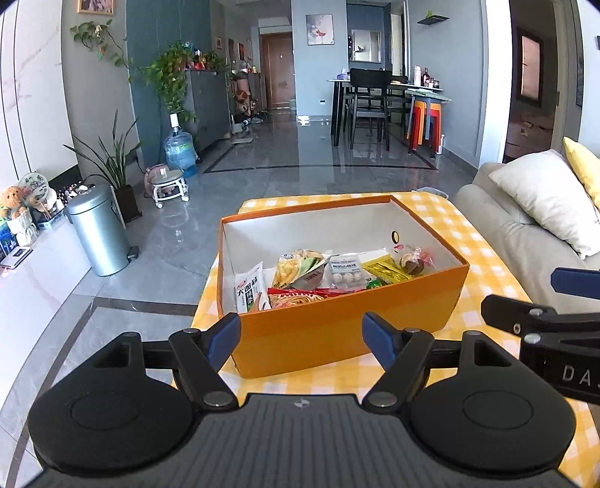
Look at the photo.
depth check: pixel <136, 298> beyond pixel <88, 83>? Return a boolean.
Answer:
False
How do pixel <418, 234> and pixel <371, 176> compare, which is closer to the camera? Tell me briefly.
Answer:
Pixel <418, 234> is nearer the lens.
Does pixel <354, 80> sit beyond the 19 feet mark from the camera? Return a boolean.
Answer:
False
Kindly provide the distance between pixel <418, 234> and pixel <354, 80>. A rough figure will do. Tell me briefly.
Answer:
About 8 feet, straight-line.
Where along the depth axis is pixel <277, 174>, counting from the camera? A rough figure will do. Tell me briefly.
Answer:
About 7 feet.
Estimate how far pixel <144, 97> lies from pixel <88, 83> in the physical scene. A rough figure will do. Tell me briefly.
Answer:
About 2 feet apart.
